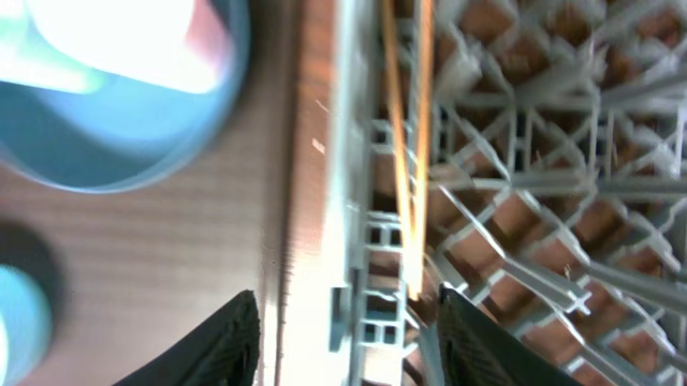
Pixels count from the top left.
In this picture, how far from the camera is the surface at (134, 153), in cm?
About 26.3 cm.
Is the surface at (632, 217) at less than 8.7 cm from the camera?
No.
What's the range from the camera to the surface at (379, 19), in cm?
About 23.0 cm.
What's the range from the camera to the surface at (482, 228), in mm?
About 219 mm.
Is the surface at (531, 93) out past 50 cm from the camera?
No.
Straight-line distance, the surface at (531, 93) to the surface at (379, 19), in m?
About 0.108 m.
